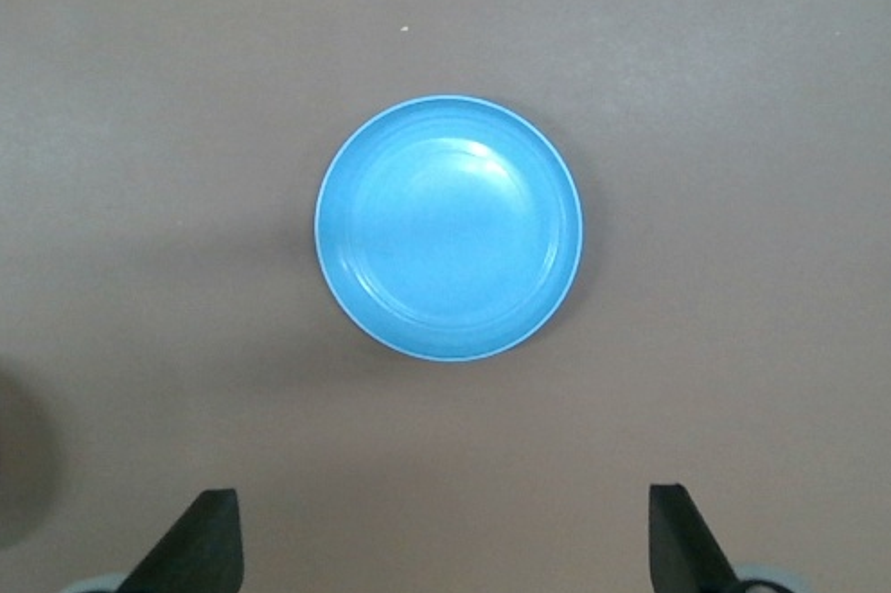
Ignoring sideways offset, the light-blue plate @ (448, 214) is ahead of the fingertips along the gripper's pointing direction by 37.0 cm.
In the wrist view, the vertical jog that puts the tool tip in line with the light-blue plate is 4.1 cm up.
